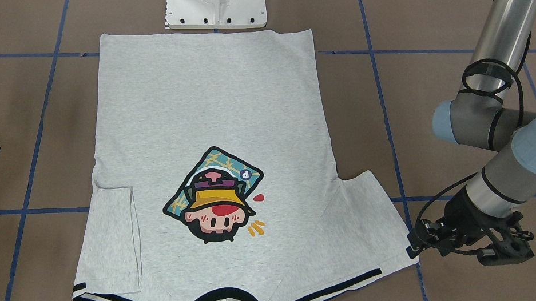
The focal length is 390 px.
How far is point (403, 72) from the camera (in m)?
1.007
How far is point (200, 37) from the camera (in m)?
1.012
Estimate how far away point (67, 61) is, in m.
0.968
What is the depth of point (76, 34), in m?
1.007
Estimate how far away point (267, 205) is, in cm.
83.2
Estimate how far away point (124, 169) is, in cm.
85.4
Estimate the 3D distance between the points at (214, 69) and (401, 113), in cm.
46.8
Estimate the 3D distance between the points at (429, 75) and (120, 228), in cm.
83.0
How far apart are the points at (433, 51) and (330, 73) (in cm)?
29.0
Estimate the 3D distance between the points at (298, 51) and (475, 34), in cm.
49.4
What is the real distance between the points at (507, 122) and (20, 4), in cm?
114.4
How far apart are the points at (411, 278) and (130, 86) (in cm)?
74.5
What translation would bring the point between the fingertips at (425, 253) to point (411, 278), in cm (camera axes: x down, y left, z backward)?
5.7, 1.6, -2.6
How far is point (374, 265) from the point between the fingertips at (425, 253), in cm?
9.7
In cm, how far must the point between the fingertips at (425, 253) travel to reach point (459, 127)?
25.0
